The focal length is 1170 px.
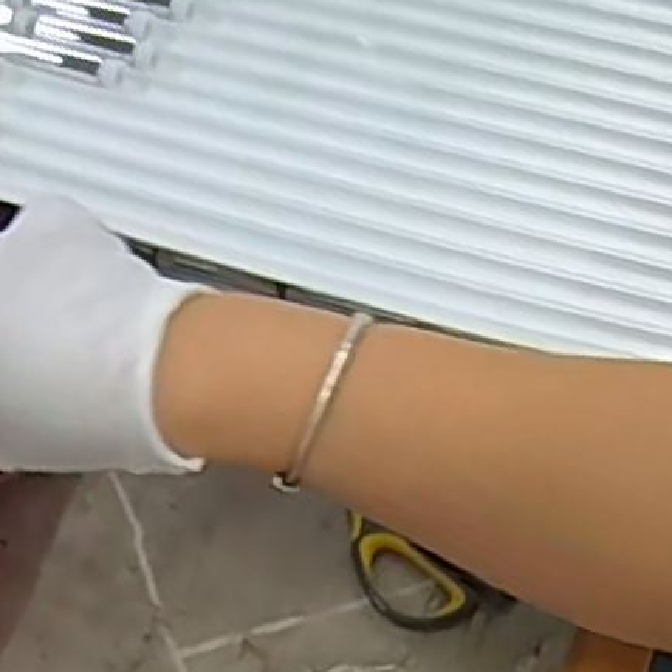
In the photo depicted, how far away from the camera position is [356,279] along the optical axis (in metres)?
0.445

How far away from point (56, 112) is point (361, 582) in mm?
244

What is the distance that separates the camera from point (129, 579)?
1.525 feet

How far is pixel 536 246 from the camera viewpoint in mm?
458

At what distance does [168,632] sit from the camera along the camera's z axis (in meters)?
0.451

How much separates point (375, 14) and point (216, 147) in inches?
4.18

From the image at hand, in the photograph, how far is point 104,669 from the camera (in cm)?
44.2

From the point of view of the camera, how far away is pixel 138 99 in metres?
0.522

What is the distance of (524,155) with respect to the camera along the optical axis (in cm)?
49.1

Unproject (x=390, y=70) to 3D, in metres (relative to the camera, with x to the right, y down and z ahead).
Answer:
(0.024, -0.115, 0.529)

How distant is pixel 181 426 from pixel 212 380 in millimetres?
17

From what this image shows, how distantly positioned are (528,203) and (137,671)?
241 millimetres

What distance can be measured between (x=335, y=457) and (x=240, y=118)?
0.208 meters

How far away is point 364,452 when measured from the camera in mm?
357

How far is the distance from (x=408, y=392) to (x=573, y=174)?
0.171m

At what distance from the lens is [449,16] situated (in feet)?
1.787

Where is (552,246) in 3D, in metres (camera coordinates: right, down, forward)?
(0.083, -0.033, 0.458)

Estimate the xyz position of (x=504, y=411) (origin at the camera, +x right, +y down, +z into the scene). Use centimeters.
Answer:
(5.1, 2.3, 35.4)
